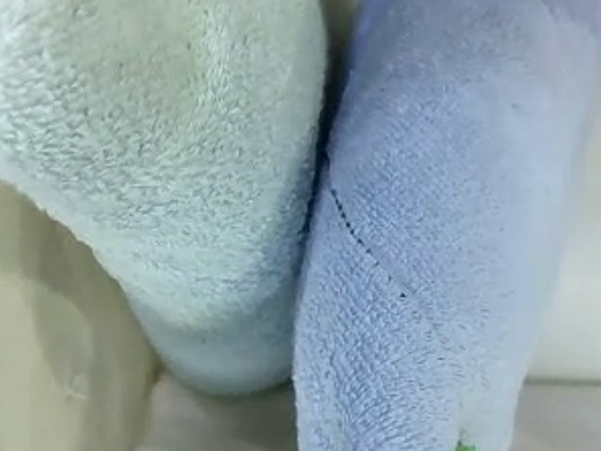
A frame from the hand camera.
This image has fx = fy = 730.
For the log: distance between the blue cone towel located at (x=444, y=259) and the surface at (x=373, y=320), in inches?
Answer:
0.7
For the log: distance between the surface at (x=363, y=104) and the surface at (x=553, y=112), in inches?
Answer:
1.8
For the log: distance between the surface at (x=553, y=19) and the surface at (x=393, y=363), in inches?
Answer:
3.9
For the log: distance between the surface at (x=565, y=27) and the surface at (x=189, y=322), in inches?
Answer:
5.1
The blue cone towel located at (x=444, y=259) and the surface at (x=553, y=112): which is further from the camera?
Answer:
surface at (x=553, y=112)
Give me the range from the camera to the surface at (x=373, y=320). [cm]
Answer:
13.6
